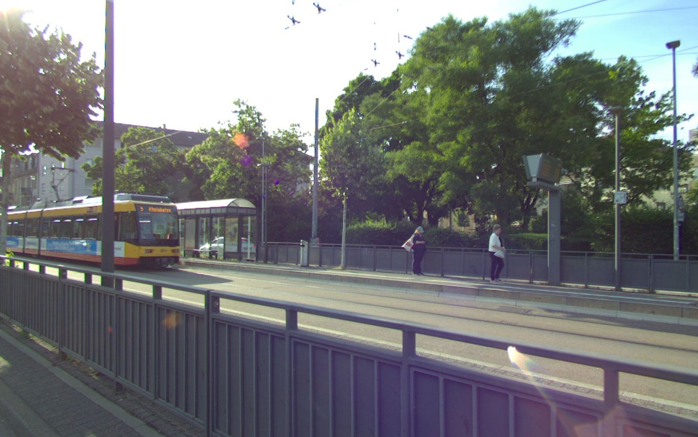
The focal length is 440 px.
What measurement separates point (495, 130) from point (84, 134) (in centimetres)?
1525

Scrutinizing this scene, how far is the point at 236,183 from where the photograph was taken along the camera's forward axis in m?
36.9

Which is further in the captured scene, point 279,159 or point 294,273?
point 279,159

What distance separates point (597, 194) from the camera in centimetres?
3162

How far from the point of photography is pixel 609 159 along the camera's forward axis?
30355mm

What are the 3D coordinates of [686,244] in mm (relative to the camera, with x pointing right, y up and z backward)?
(14572, -1082, -19332)

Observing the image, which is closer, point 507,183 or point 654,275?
point 654,275

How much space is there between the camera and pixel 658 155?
107 feet

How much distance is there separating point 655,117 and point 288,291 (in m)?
38.4

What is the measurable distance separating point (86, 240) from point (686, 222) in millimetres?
27371

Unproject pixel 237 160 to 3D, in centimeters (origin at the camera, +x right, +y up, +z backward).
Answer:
(-891, 447, -3463)

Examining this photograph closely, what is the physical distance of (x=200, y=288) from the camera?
12.8 metres

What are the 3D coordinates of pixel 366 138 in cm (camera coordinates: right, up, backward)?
(64, 296, -1665)

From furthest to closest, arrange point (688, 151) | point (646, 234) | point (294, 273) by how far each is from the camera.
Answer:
point (688, 151), point (646, 234), point (294, 273)

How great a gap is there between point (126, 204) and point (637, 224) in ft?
72.0

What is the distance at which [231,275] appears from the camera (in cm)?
1698

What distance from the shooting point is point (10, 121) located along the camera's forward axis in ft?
25.9

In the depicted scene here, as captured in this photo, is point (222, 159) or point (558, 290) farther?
point (222, 159)

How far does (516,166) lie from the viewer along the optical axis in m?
22.4

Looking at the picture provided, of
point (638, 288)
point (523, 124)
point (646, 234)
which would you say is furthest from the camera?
point (523, 124)

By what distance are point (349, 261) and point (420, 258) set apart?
346 cm

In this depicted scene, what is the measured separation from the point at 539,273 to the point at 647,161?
3063 cm

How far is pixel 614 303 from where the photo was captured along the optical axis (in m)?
9.08
